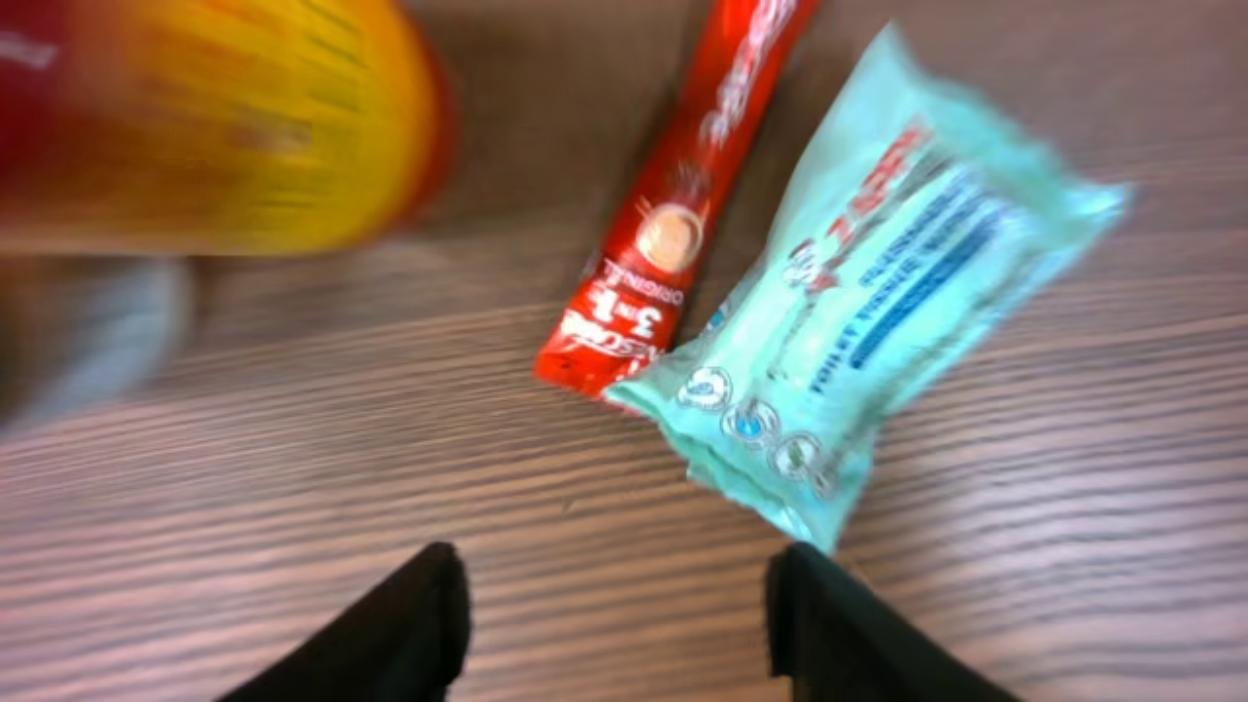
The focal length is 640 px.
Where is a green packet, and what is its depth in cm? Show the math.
Position in the image: (938, 217)
Edge pixels: (721, 490), (1004, 120)
Size in pixels = √((1004 - 721)² + (490 - 120)²) = 466 px
Physical size ≈ 11.5 cm
Distance from the camera = focal length × physical size / size in pixels = 640 × 11.5 / 466 = 15.8 cm
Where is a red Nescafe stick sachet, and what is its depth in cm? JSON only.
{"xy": [621, 314], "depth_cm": 16.9}
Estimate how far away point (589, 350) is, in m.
0.17
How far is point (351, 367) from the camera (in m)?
0.18
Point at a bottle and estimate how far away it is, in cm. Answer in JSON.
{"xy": [223, 125], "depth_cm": 7.6}
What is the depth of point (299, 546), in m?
0.19
